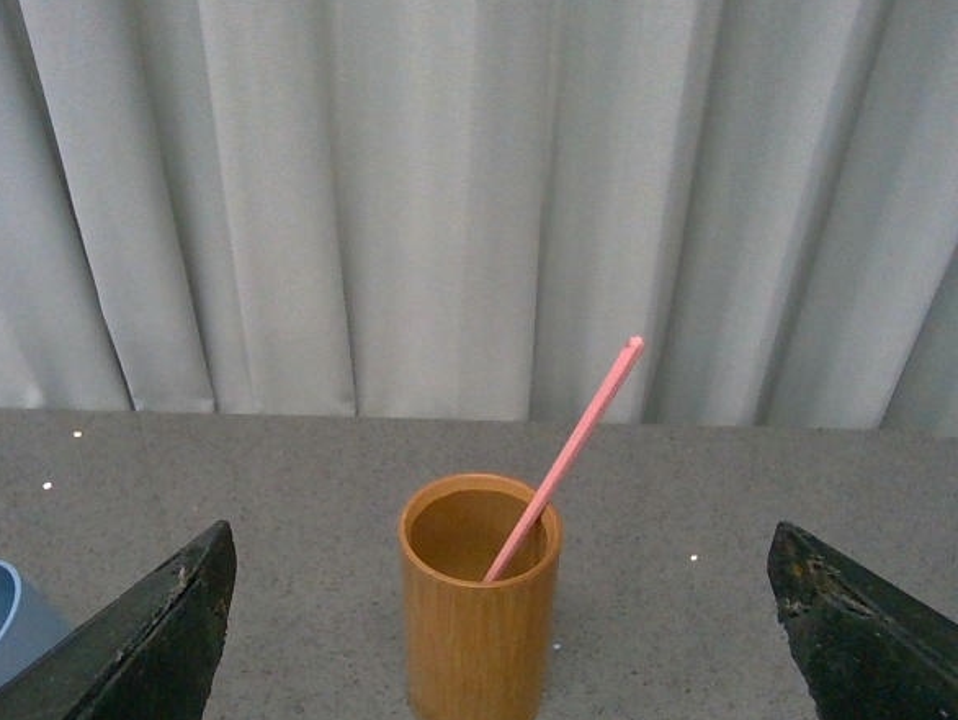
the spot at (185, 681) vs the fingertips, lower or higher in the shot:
lower
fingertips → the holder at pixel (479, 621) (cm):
21.7
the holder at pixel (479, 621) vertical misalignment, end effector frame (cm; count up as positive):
-17.2
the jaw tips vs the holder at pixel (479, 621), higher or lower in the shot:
higher
